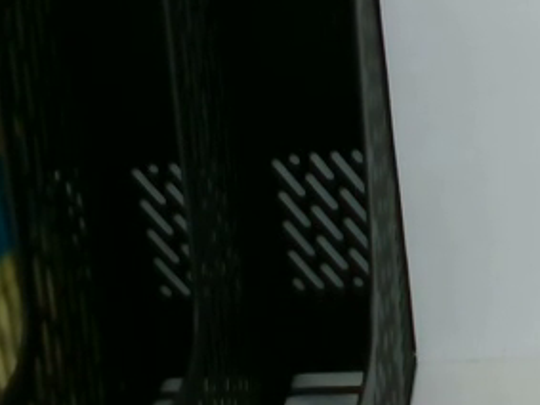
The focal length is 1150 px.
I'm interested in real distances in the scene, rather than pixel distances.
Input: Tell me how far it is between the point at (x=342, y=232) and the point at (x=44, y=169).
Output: They're about 17.5 cm apart.
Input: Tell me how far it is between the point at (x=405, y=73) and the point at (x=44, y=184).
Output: They're about 20.2 cm apart.
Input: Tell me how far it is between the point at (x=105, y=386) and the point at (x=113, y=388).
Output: They're about 1.1 cm apart.
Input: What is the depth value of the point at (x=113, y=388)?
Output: That's 67.3 cm.
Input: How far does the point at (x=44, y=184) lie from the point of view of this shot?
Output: 62.2 cm from the camera.
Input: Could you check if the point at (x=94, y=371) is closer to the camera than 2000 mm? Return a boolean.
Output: true
